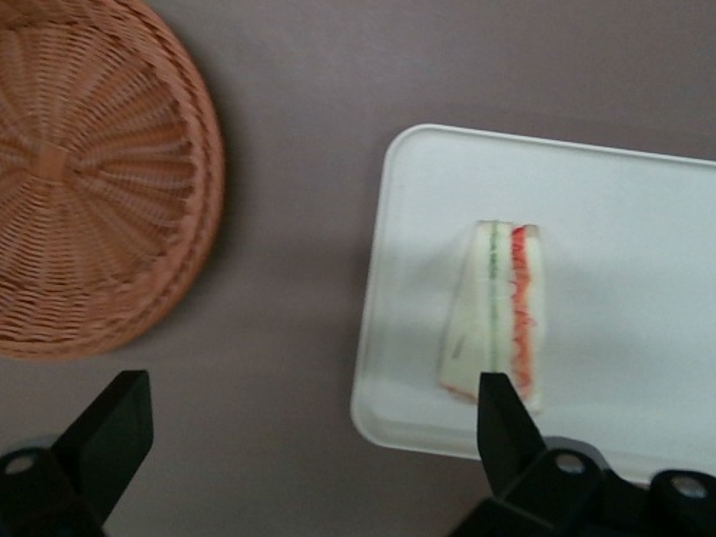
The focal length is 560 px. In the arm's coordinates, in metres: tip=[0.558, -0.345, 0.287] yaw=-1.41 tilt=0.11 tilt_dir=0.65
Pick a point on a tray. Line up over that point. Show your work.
Tray: at (679, 357)
Going straight down, the gripper lands at: (361, 240)
Gap right in the image ≈ 0.256 m
Gap up in the image ≈ -0.096 m
Image right, in the arm's axes = (cos(yaw), sin(yaw)) = (cos(-1.41), sin(-1.41)) = (0.160, -0.987)
Image up, in the arm's axes = (-sin(yaw), cos(yaw)) = (0.987, 0.160)
Move = gap right × image right + gap up × image up = 0.256 × (0.160, -0.987) + (-0.096) × (0.987, 0.160) = (-0.054, -0.268) m
Goal = tip + move = (0.558, -0.345) + (-0.054, -0.268) = (0.504, -0.613) m
Length of the move = √((-0.054)² + (-0.268)²) = 0.273 m
Lined up to begin with (within 0.02 m)? 0.273 ≥ 0.02, so no
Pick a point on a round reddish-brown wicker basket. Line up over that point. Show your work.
Round reddish-brown wicker basket: at (62, 146)
Going straight down, the gripper lands at: (361, 240)
Gap right in the image ≈ -0.235 m
Gap up in the image ≈ 0.079 m
Image right, in the arm's axes = (cos(yaw), sin(yaw)) = (cos(-1.41), sin(-1.41)) = (0.160, -0.987)
Image up, in the arm's axes = (-sin(yaw), cos(yaw)) = (0.987, 0.160)
Move = gap right × image right + gap up × image up = -0.235 × (0.160, -0.987) + 0.079 × (0.987, 0.160) = (0.040, 0.245) m
Goal = tip + move = (0.558, -0.345) + (0.040, 0.245) = (0.598, -0.100) m
Length of the move = √(0.040² + 0.245²) = 0.248 m
Lined up to begin with (within 0.02 m)? 0.248 ≥ 0.02, so no
